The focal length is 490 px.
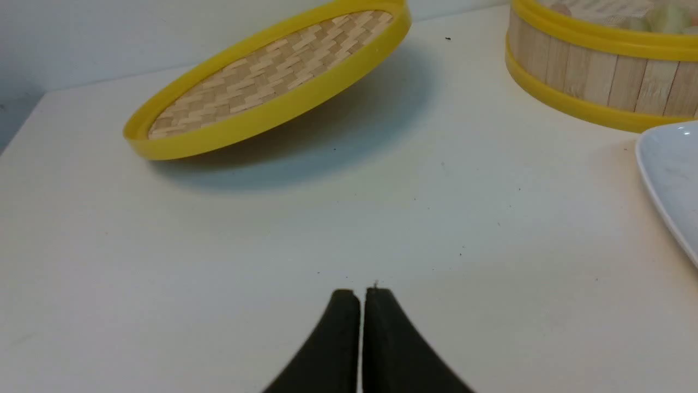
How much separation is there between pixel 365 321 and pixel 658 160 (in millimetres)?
295

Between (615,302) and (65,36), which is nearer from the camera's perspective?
(615,302)

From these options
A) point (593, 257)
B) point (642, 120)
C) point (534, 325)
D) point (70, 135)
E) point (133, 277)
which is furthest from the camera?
point (70, 135)

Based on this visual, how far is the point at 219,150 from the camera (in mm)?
404

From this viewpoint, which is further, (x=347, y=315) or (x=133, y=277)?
(x=133, y=277)

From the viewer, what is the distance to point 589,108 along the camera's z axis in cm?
36.5

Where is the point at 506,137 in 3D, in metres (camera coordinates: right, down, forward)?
(0.117, -0.049, 0.371)

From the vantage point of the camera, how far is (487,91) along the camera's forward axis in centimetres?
42.1

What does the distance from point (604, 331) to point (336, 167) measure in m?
0.20

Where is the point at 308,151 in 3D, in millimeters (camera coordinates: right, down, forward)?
(-34, -41, 389)

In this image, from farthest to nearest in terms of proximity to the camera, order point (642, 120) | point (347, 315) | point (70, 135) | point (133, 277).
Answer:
point (70, 135)
point (642, 120)
point (133, 277)
point (347, 315)

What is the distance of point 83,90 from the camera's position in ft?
1.69

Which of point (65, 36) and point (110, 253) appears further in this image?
point (65, 36)

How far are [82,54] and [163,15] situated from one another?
0.09 meters

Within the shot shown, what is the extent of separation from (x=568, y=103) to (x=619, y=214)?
11.2 cm

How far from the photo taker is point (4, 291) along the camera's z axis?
31.4 cm

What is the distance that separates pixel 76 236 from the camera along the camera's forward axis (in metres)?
0.34

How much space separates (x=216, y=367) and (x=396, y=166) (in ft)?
0.61

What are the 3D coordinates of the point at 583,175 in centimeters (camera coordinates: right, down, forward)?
(15.4, -1.8, 32.9)

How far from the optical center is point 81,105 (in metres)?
0.49

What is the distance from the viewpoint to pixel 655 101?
0.34m

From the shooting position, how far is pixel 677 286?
25.8 cm

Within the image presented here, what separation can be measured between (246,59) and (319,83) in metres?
0.21
